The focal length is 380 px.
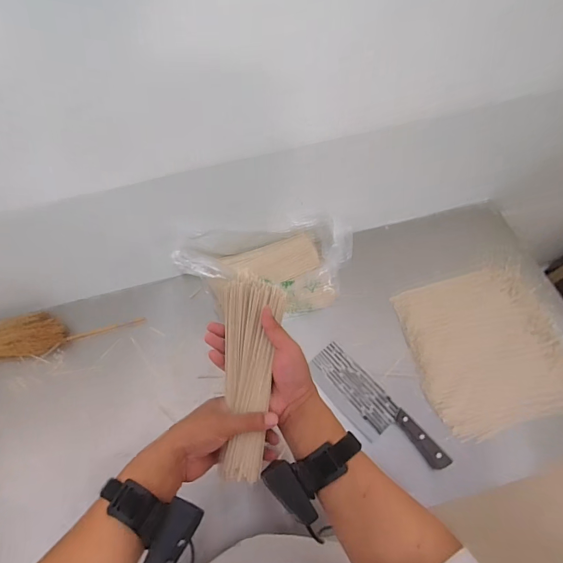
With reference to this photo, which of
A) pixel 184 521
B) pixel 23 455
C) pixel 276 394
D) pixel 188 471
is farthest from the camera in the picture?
pixel 23 455

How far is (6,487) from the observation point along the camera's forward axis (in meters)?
0.643

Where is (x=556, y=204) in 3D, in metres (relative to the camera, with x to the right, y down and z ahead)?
(1.004, -0.283, 1.525)

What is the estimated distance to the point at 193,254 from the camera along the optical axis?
0.697m

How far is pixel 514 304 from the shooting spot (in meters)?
0.894

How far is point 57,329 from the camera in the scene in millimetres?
758

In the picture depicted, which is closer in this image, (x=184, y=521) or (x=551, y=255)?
(x=184, y=521)

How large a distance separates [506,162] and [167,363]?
151.8 centimetres

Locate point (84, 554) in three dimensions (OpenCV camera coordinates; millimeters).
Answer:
(-186, 256, 325)

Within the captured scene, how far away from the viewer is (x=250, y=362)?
479 mm

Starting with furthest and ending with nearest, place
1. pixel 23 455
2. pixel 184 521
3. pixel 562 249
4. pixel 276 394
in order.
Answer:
pixel 562 249
pixel 23 455
pixel 276 394
pixel 184 521

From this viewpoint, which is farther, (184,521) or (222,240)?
(222,240)

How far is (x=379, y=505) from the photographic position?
0.386 meters

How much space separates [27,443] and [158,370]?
0.924 ft

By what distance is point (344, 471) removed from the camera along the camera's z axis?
41.2 cm

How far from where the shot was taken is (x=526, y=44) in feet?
4.101

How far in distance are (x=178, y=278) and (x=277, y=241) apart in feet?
0.818

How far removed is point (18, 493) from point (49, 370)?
0.765ft

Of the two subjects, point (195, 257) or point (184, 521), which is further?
point (195, 257)

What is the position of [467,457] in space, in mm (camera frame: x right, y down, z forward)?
(348, 336, 747)

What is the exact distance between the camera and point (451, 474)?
0.732 m

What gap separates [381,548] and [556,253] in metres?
1.641

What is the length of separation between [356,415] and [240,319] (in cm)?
39.8
